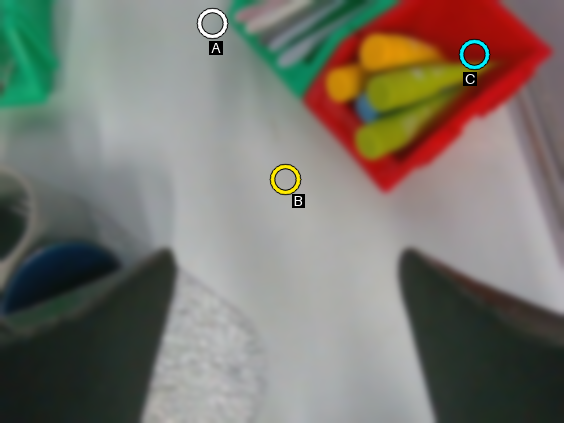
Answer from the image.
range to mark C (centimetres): 35.5
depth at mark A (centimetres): 41.7
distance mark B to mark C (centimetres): 21.5
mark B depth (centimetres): 36.6
